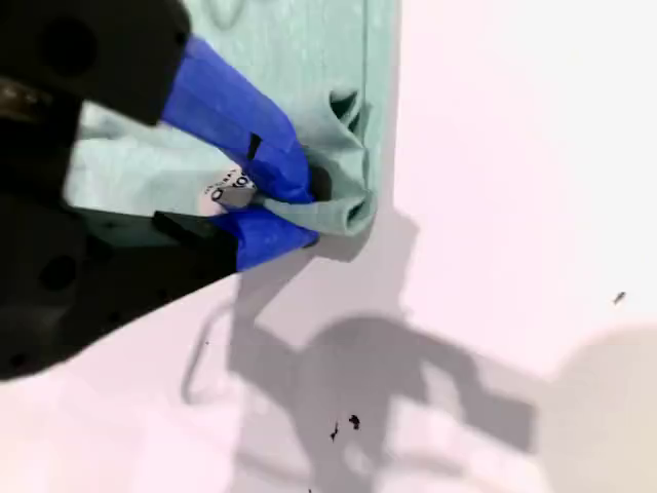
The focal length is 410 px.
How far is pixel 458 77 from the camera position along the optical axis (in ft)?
0.260

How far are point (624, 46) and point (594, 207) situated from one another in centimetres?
2.7

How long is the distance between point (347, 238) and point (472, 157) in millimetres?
32

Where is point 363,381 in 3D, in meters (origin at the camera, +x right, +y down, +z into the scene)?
(0.007, 0.030, 0.093)

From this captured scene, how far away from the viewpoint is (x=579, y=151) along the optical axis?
0.229 feet

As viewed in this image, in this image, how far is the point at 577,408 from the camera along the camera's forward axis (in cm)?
7.1

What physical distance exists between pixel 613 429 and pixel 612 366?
0.011 meters

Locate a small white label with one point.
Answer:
(229,188)

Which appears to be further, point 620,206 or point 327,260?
point 327,260

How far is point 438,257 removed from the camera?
8.1 cm

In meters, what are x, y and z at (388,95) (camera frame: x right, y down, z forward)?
(0.013, -0.036, 0.092)

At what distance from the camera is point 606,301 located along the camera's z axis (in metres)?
0.068

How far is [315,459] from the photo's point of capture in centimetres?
10.1

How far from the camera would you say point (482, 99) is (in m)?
0.077

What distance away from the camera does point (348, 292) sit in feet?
0.306

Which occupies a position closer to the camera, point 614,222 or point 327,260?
point 614,222

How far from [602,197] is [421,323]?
0.040 metres

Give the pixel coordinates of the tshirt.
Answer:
(298,41)
